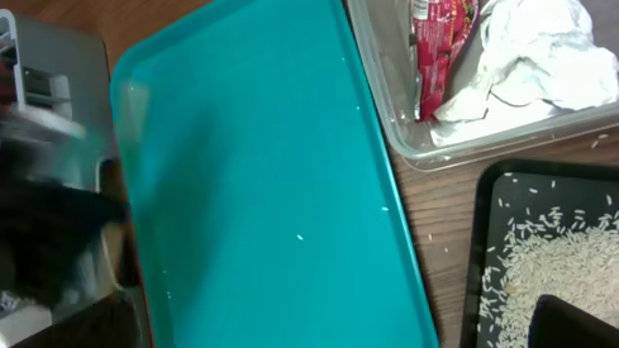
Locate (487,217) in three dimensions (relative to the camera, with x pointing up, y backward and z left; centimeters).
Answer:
(-3.5, -32.4, -14.4)

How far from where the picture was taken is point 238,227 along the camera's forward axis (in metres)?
0.43

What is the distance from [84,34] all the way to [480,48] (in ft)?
1.51

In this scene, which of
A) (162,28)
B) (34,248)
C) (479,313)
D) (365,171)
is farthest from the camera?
(162,28)

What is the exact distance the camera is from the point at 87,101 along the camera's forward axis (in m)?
0.49

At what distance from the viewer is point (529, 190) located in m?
0.31

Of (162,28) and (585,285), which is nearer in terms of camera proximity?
(585,285)

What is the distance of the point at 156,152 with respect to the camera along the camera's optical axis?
19.05 inches

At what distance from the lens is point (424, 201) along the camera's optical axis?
349 mm

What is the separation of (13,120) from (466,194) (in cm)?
33.2

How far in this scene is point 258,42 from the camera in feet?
1.39

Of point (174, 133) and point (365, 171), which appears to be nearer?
point (365, 171)

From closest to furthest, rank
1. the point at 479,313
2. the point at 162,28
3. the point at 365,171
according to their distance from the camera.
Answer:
the point at 479,313, the point at 365,171, the point at 162,28

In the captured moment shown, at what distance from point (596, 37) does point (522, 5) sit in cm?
7.1

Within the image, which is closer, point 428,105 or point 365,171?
point 428,105

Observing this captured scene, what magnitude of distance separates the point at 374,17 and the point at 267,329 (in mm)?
306

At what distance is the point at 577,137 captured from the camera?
0.30 meters

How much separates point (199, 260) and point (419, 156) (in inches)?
11.47

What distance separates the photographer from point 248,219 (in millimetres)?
425

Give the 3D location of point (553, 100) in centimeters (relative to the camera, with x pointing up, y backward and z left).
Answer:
(5.5, -29.4, -18.2)

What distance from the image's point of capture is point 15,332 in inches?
15.97

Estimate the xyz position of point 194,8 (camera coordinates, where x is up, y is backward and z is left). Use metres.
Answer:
(0.188, -0.469, 0.130)

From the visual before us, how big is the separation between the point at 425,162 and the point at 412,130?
0.07 meters
